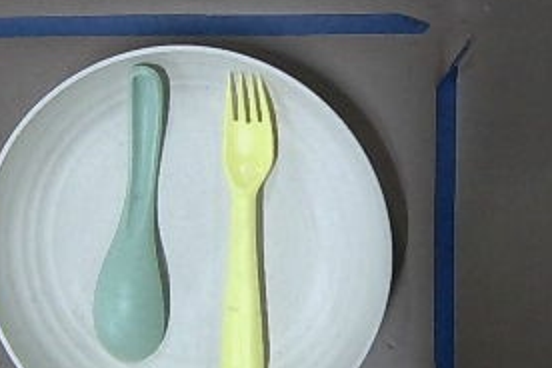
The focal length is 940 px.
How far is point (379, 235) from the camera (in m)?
0.468
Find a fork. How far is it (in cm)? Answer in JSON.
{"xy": [247, 115], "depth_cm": 45.6}
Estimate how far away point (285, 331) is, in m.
0.477
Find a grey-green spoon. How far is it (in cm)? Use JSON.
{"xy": [131, 295], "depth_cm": 47.0}
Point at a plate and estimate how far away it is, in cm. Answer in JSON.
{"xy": [57, 189], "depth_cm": 47.2}
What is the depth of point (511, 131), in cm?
46.0
